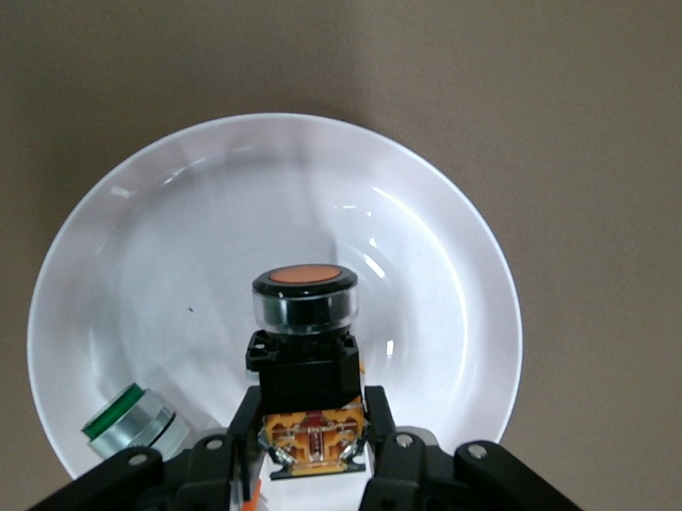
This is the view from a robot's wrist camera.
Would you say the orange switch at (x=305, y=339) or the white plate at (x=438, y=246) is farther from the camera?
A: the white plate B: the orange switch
A
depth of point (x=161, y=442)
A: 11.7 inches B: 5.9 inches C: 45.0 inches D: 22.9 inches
B
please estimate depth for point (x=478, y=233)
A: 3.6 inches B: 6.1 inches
B
